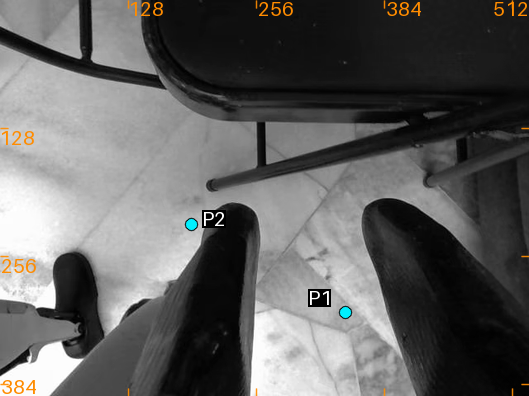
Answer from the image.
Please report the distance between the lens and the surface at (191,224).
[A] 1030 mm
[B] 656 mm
B
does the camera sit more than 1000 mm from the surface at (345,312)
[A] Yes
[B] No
B
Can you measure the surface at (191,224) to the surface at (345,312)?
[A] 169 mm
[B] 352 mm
B
